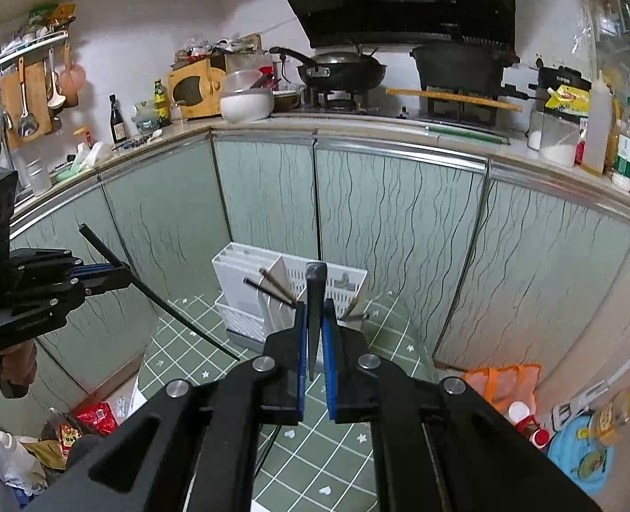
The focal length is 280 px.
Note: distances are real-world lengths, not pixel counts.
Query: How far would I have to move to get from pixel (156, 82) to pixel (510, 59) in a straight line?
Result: 149.6 centimetres.
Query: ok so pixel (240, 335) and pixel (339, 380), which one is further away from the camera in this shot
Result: Pixel (240, 335).
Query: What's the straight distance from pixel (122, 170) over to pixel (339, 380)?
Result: 88.1 centimetres.
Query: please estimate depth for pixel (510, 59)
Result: 45.0 centimetres.
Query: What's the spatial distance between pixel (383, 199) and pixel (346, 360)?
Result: 63.3 centimetres.
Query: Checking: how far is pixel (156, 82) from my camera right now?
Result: 102.6 centimetres.
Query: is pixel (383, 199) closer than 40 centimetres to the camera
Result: No.
